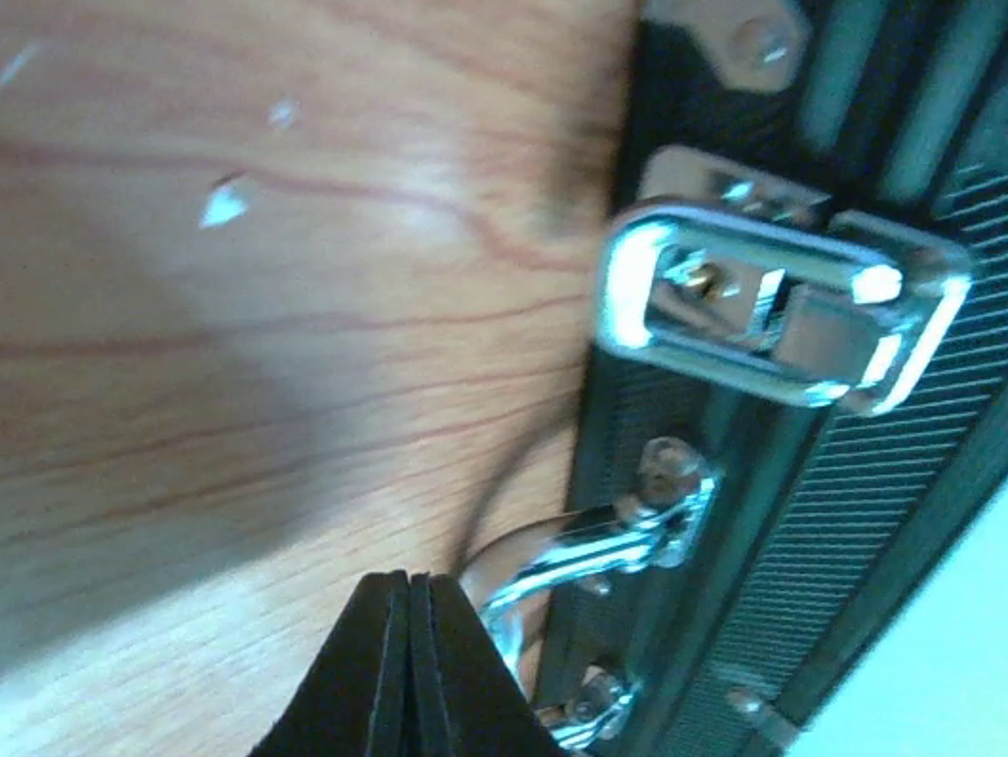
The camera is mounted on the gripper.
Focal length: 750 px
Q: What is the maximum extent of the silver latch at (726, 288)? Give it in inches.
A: About 1.5 inches.
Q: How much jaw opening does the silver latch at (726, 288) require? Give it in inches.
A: About 1.0 inches.
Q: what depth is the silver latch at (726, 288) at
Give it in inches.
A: About 3.7 inches.
